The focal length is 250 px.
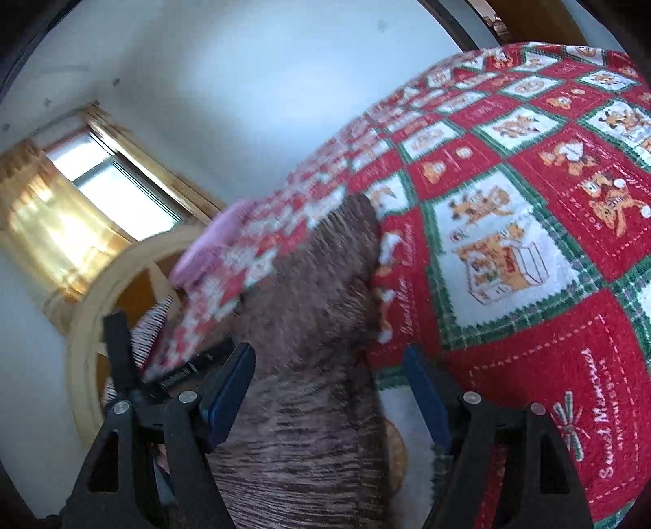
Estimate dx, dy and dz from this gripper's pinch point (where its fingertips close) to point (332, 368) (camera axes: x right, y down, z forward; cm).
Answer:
(0.2, 2.0, 2.5)

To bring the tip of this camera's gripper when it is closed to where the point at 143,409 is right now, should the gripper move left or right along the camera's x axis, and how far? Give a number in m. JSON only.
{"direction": "left", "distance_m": 0.069}

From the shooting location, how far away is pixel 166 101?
151.8cm

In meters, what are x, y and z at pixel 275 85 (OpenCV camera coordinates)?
(-0.425, -1.565, 1.532)

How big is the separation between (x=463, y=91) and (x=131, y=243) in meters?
1.76

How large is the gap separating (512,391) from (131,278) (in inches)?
63.19

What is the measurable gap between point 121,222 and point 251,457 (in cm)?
181.3

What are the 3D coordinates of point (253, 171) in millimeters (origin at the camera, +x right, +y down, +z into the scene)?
(-669, -981, 2032)

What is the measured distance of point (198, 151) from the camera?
1.90 meters

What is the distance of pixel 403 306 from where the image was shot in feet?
0.51

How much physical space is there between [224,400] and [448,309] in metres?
0.12

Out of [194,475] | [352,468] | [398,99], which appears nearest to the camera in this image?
[194,475]

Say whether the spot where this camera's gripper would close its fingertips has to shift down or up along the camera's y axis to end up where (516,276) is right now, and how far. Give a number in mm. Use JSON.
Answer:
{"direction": "up", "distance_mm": 38}

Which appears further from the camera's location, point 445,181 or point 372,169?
point 372,169

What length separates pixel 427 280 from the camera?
153 millimetres

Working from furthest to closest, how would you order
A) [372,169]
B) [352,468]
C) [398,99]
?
[398,99] > [372,169] > [352,468]

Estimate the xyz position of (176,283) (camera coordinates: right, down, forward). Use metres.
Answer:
(-0.869, 0.017, 1.251)

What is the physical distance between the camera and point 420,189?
0.23 metres

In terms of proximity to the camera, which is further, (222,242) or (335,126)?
(335,126)

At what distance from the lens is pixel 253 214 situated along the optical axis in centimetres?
128.5

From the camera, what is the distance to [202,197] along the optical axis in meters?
1.70

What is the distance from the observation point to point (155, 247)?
1321 millimetres

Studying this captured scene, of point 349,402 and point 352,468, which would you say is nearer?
point 352,468

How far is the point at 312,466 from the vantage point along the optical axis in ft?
0.37

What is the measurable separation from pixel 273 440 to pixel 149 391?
0.394ft

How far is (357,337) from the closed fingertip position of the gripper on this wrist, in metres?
0.03

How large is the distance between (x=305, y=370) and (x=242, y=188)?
7.581 ft
